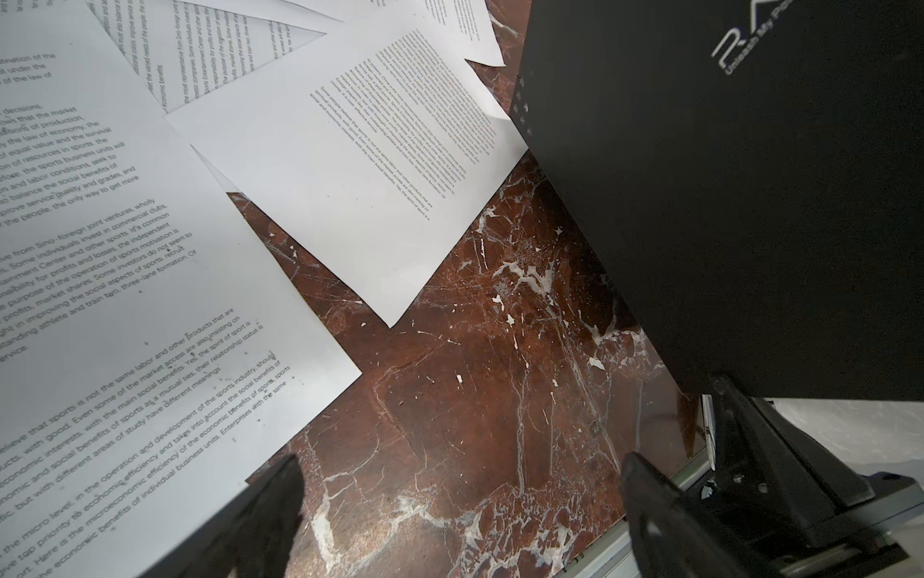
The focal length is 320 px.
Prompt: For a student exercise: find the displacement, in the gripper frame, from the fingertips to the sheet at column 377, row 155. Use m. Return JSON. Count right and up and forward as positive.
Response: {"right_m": -0.074, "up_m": 0.056, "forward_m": 0.260}

